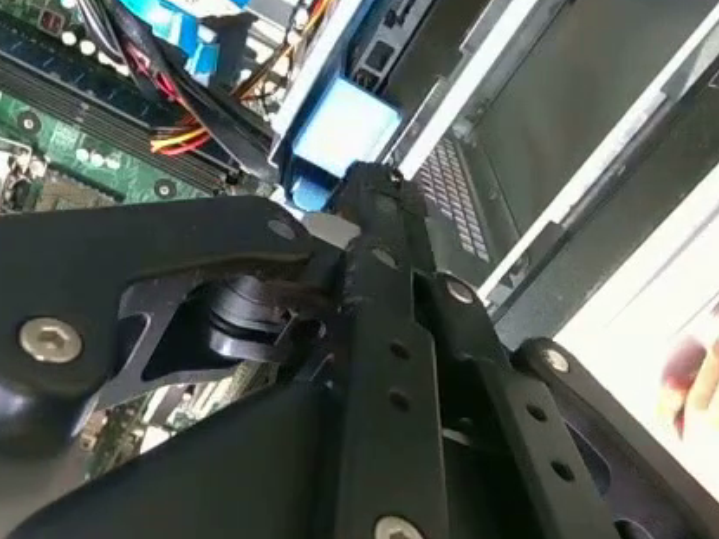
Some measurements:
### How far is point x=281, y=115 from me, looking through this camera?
0.203m

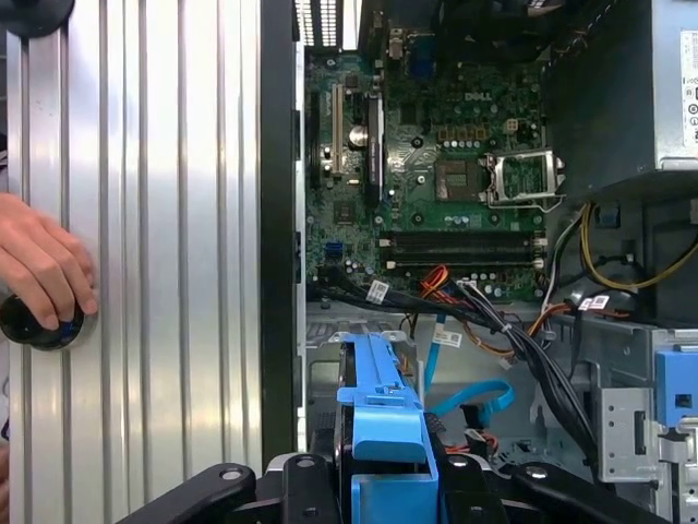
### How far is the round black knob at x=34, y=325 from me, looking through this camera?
0.381m

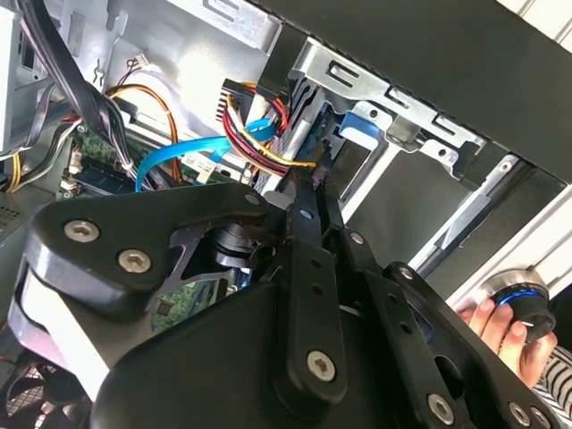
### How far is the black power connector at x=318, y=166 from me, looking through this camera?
0.158m

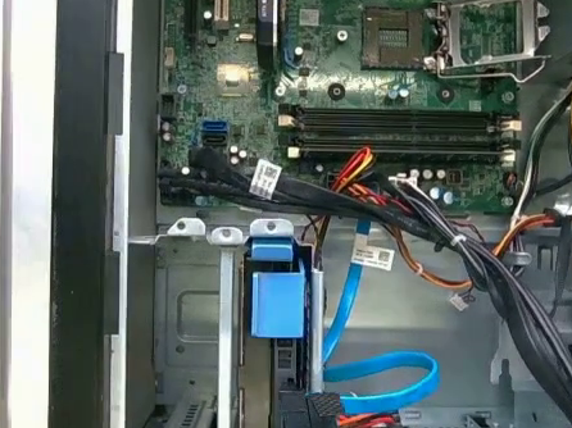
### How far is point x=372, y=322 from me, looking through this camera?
0.362m

